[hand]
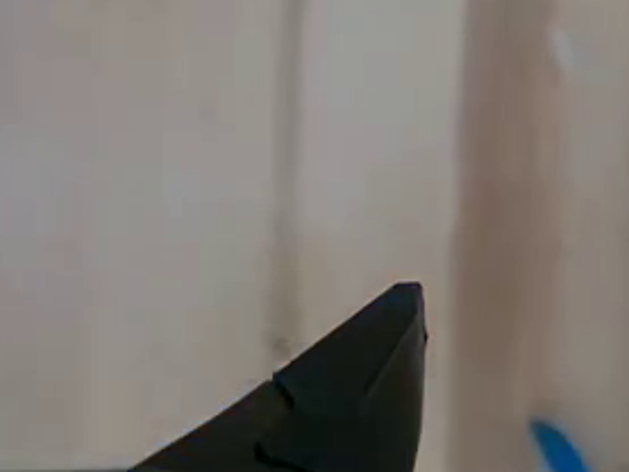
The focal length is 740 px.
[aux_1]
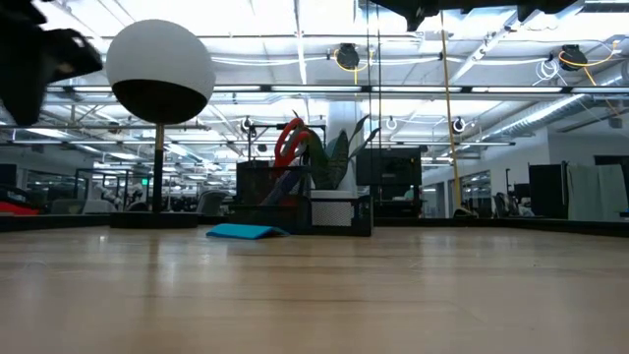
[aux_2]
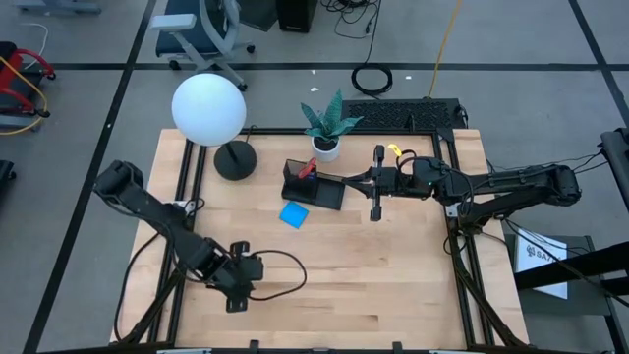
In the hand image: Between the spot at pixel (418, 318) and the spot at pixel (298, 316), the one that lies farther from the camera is the spot at pixel (298, 316).
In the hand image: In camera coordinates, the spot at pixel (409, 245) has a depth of 198 mm.
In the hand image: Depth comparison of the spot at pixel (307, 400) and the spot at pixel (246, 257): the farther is the spot at pixel (246, 257).
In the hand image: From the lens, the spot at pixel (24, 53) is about 210 mm away.
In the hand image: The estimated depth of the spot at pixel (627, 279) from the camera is 191 mm.
